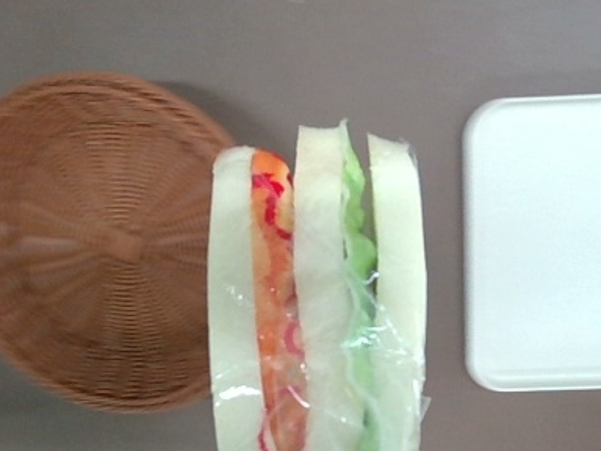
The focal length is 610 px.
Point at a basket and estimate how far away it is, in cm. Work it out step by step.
Location: (75, 196)
Edge pixels: (66, 397), (95, 72)
Apparent size = √((95 − 66)² + (397 − 72)²) = 326 px
Physical size ≈ 28.7 cm
Distance = focal length × physical size / apparent size = 610 × 28.7 / 326 = 53.7 cm
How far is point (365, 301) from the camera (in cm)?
13.0
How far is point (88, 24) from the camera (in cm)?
50.7
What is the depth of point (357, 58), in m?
0.50
